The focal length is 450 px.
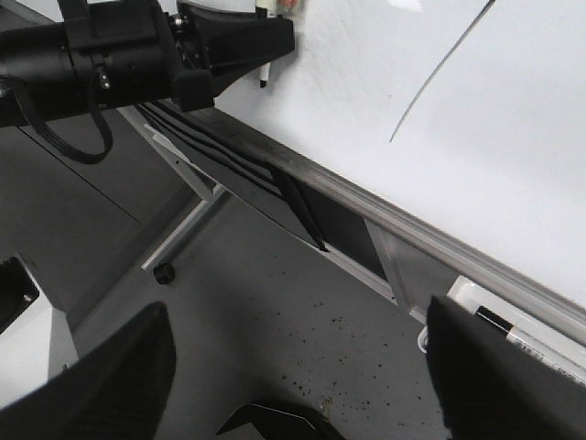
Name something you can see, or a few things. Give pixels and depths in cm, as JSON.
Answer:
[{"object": "floor", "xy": [256, 302], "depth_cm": 128.4}]

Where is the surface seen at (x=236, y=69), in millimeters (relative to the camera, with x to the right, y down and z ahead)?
(-39, -93, 295)

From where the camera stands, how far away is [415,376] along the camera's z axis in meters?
1.050

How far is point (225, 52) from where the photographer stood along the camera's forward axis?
11.18 inches

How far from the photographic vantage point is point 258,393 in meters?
1.158

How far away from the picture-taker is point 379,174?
0.311 metres

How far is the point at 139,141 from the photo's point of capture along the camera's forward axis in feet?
3.876

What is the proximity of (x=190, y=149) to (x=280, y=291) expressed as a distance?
61.9 cm

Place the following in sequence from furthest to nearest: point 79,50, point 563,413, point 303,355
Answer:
1. point 303,355
2. point 79,50
3. point 563,413

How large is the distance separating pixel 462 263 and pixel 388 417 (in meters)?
0.871

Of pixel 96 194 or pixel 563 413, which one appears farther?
pixel 96 194

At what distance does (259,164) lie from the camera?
1.907 feet

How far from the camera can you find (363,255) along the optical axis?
63.4 cm

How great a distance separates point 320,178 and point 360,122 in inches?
2.24

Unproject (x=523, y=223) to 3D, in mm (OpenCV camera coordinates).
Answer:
(127, 7, 253)

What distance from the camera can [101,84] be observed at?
266mm

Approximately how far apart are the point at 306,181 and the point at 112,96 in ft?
0.496

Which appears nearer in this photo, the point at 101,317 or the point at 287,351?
the point at 287,351
